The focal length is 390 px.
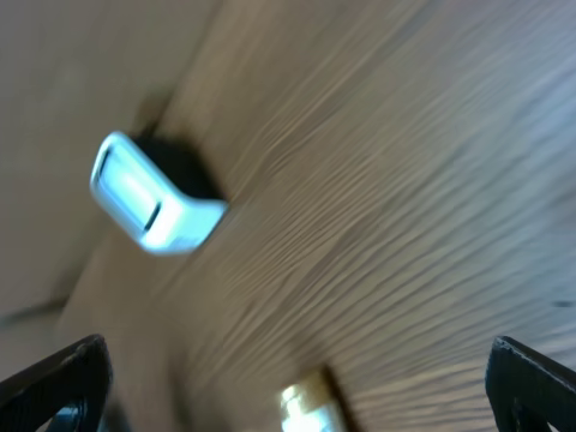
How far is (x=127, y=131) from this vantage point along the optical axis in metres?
0.491

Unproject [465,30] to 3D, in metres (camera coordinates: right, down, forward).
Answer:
(0.107, -0.112, 0.231)

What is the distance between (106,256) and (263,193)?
438mm

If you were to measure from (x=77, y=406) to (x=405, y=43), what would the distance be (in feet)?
0.868

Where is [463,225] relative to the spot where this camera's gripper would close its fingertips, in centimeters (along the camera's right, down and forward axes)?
(11.2, -2.9, 15.3)

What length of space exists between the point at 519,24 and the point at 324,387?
1.022 feet

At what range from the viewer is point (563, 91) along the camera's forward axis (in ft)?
0.660

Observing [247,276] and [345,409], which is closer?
[345,409]

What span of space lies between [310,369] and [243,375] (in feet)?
0.371

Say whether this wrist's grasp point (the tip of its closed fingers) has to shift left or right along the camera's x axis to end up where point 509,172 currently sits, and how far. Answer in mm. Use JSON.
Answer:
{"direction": "right", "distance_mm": 129}

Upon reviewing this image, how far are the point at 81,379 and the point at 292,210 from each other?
0.913ft

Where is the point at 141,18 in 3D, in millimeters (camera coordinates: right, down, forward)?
(-136, -183, 361)

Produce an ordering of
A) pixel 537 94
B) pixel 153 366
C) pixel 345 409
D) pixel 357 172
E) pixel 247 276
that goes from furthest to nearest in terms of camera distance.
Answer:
pixel 153 366, pixel 247 276, pixel 345 409, pixel 357 172, pixel 537 94

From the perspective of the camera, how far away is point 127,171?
39.3 cm

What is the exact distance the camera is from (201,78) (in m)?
0.420

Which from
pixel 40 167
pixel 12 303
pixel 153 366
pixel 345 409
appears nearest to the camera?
pixel 345 409

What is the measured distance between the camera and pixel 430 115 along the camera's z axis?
0.253m

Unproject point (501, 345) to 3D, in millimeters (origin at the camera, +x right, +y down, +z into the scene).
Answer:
(50, 30, 89)

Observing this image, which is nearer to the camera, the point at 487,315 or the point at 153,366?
the point at 487,315

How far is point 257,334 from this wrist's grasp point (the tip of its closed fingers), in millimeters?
337

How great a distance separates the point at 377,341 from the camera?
1.013 ft

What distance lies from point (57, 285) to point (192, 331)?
47.0 cm

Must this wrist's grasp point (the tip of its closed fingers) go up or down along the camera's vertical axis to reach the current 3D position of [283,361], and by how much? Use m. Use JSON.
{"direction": "down", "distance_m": 0.113}

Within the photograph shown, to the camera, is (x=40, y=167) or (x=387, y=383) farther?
(x=40, y=167)

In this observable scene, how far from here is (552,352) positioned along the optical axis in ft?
0.731

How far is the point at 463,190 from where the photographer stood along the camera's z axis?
24.5 cm

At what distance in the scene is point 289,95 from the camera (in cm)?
33.5
